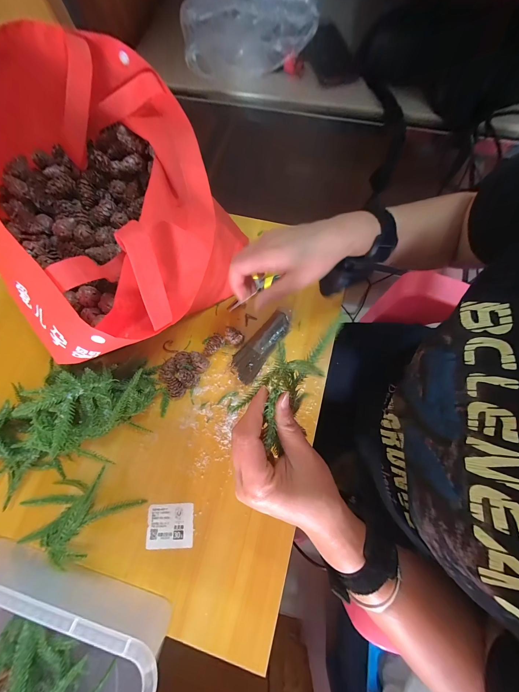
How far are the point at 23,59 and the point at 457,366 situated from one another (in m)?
0.559

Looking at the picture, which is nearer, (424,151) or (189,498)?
(189,498)

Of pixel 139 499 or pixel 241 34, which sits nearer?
pixel 139 499

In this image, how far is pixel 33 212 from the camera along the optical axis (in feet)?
1.150

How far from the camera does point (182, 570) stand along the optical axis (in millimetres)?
308

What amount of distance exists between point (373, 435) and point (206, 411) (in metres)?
0.251

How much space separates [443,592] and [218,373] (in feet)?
1.070

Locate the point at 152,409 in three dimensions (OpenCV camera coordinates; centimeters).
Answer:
(-15.6, 9.2, 36.8)

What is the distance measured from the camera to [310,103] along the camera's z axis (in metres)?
0.468

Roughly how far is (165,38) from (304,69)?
35.4 centimetres

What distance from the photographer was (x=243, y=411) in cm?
36.2

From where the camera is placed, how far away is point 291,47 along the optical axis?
43.0 centimetres

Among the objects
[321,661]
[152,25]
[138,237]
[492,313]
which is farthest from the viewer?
[321,661]

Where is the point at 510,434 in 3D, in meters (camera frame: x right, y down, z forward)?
(0.160, 0.057, 0.160)

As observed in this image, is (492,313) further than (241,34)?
No

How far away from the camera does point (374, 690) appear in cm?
41.5

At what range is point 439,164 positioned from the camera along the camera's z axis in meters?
0.482

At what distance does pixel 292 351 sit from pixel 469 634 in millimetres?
313

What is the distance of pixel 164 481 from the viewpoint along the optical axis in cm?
33.9

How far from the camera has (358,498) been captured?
1.248ft

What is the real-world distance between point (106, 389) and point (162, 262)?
0.553 ft

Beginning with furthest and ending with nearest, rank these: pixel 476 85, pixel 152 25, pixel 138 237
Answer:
pixel 152 25, pixel 476 85, pixel 138 237

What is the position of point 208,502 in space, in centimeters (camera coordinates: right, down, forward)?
(-6.6, 20.2, 32.9)
